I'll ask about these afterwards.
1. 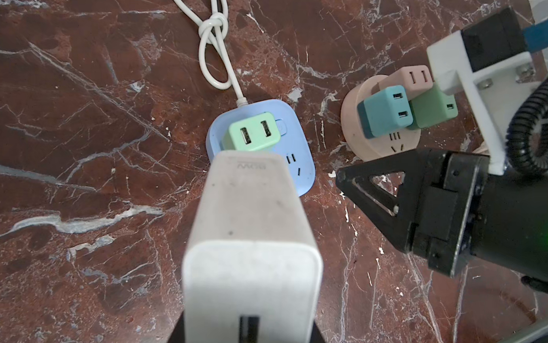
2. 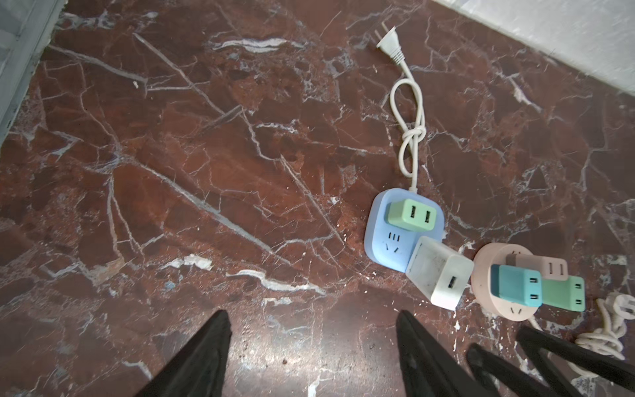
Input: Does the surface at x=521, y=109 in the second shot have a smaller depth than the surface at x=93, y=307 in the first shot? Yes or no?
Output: No
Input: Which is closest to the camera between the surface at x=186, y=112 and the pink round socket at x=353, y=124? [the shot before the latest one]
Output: surface at x=186, y=112
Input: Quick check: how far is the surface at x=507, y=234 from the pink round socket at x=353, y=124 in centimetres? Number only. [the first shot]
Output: 18.6
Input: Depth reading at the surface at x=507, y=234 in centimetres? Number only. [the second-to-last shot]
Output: 15.9
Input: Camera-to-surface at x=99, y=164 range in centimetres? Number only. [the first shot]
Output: 22.9
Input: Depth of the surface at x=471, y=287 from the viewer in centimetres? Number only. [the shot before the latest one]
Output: 38.9
